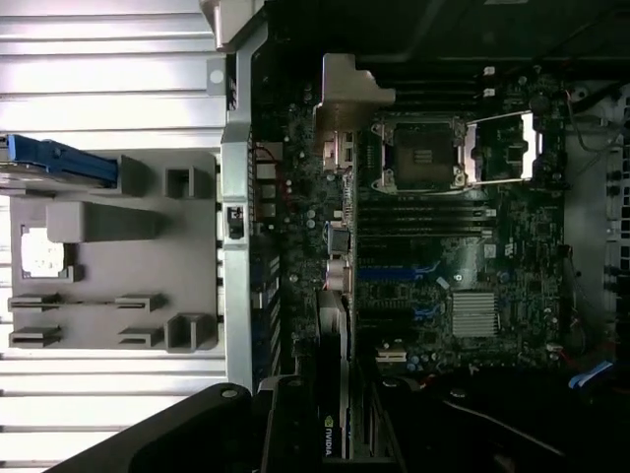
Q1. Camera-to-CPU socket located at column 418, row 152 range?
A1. 38.7 centimeters.

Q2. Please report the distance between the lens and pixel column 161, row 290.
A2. 40.6 centimeters.

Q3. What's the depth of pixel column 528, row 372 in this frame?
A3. 39.2 centimeters.

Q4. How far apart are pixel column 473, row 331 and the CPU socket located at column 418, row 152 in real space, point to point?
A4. 18.9 centimeters.

